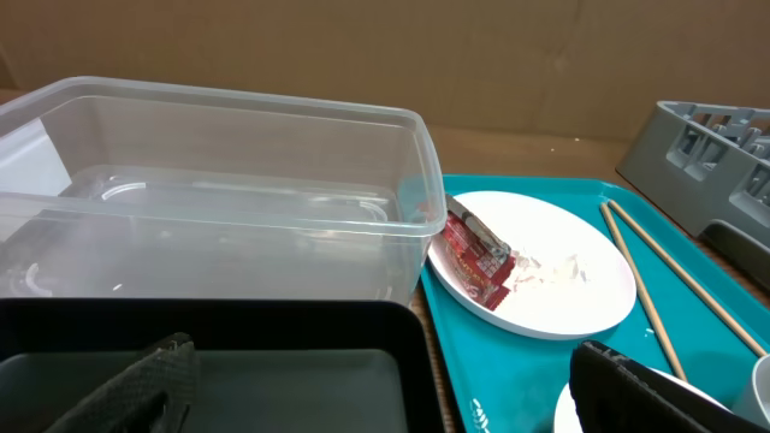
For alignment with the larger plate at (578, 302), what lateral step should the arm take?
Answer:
right by 16.1 centimetres
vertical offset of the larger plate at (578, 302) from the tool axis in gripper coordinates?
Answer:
down by 13.4 centimetres
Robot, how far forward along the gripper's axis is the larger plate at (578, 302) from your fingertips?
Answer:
19.1 centimetres
